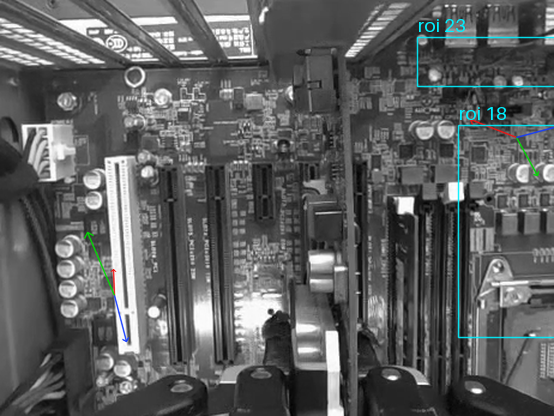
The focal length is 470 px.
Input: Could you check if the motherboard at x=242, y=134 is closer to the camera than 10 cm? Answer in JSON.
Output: {"result": false}
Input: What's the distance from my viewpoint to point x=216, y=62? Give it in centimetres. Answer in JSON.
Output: {"result_cm": 20.0}
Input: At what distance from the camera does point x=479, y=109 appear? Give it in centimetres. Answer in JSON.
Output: {"result_cm": 20.8}
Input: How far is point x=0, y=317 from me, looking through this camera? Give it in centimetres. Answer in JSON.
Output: {"result_cm": 18.6}
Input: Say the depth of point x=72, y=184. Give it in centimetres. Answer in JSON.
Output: {"result_cm": 21.1}
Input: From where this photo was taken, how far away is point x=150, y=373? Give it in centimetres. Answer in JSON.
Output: {"result_cm": 22.4}
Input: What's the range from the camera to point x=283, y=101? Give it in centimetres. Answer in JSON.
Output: {"result_cm": 20.7}
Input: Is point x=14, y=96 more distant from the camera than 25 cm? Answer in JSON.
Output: {"result": false}
